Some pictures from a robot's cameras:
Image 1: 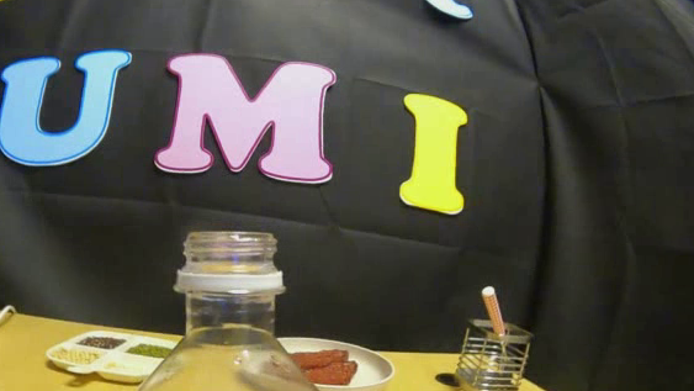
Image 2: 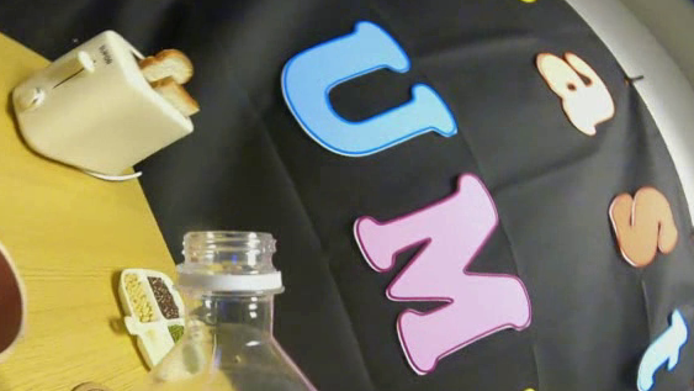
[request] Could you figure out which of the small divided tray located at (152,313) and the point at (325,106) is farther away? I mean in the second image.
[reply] The point at (325,106).
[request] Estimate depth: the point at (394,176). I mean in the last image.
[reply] Roughly 0.774m.
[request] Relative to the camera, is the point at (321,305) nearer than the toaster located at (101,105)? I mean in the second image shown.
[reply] No.
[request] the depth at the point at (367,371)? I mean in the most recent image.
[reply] I'd estimate 0.698m.
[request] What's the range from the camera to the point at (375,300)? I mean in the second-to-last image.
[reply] That's 0.776m.
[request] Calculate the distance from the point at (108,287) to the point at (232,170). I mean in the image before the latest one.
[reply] Roughly 0.353m.
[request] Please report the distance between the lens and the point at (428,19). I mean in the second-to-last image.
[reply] It's roughly 0.959m from the lens.
